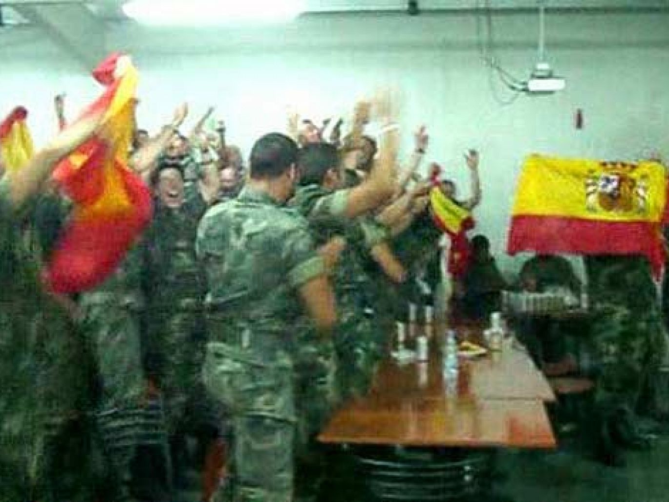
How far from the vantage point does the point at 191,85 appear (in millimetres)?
11532

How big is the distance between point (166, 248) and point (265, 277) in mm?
1944

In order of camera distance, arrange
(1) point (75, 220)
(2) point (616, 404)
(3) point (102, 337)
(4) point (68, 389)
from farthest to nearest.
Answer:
(2) point (616, 404) → (3) point (102, 337) → (1) point (75, 220) → (4) point (68, 389)

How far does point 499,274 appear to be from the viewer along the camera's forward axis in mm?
10241

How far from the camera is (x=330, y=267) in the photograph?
16.2 feet

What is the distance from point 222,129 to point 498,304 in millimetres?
2466

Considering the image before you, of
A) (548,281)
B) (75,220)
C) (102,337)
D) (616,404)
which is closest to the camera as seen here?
(75,220)

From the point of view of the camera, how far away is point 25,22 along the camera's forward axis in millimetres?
11471

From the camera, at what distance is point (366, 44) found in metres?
11.4

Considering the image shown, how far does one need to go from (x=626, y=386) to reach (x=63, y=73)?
6542 millimetres

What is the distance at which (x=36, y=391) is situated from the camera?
12.2 ft

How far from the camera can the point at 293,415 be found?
429 centimetres

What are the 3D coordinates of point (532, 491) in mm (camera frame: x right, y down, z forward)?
(1007, 1223, 6562)

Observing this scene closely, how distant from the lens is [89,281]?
4.68m

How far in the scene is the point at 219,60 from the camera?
11.5m

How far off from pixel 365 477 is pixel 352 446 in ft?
0.81

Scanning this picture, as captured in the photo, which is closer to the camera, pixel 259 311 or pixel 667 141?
pixel 259 311

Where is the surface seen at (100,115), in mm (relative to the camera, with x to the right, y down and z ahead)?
(-689, -400, 3809)

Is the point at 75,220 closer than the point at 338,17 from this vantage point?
Yes

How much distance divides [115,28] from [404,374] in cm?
688

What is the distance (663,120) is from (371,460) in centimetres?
758

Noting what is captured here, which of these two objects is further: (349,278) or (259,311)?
(349,278)

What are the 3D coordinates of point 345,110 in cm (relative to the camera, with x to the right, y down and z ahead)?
(10, -123, 1125)
